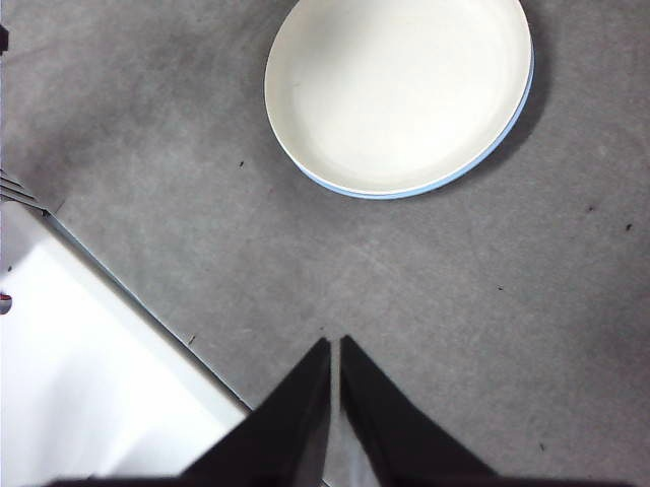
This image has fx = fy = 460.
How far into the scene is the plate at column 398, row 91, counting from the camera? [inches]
Looks like 15 in.
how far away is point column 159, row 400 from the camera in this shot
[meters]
Depth: 0.37 m.
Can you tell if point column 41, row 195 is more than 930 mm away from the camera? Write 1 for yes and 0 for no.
0
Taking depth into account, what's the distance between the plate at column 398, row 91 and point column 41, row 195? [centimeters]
Somewhere around 39 cm.
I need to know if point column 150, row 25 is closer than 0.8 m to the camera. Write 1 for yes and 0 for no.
1
